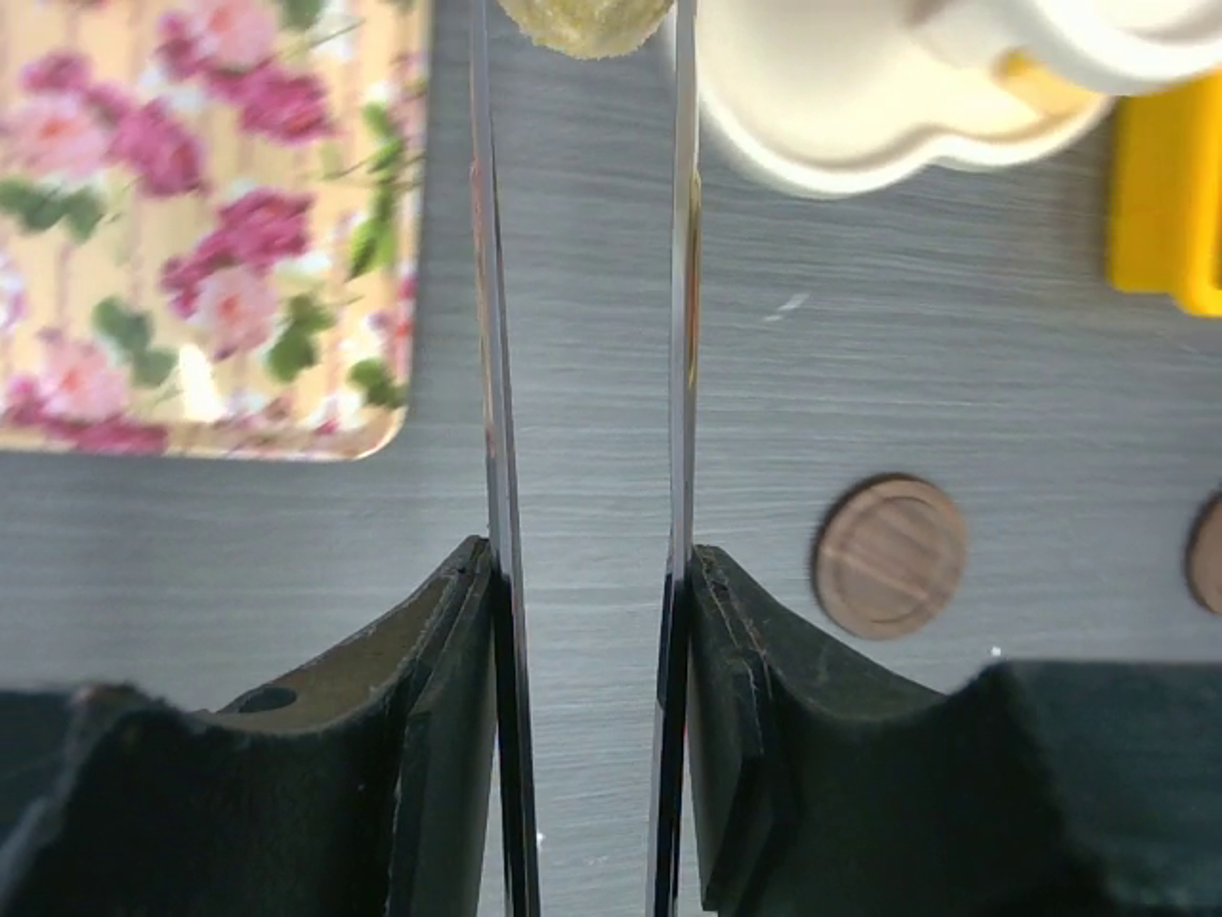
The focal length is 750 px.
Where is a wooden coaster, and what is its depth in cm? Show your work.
Location: (888, 554)
Opposite edges: (844, 628), (937, 488)
Span in pixels = √((937 − 844)² + (628 − 488)²) = 168 px
Real span ≈ 8.9 cm
Distance = focal length × real span ÷ span in pixels = 750 × 8.9 ÷ 168 = 39.7 cm
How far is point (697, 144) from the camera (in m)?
0.33
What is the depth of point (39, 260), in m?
0.28
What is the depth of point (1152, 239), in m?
0.37
